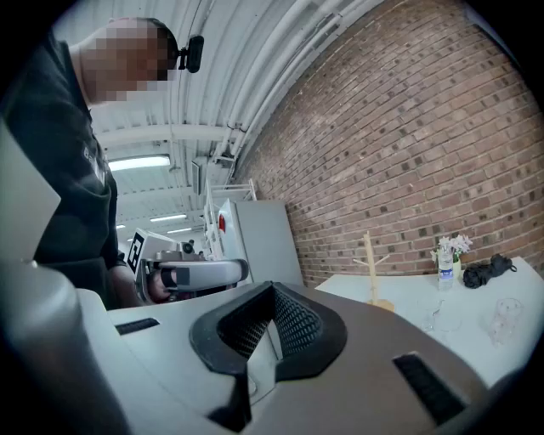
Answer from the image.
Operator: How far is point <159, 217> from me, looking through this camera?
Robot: about 3.247 m
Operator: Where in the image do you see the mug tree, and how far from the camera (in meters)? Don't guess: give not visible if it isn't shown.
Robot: <372, 273>, 0.397 m
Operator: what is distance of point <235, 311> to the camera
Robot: about 0.068 m
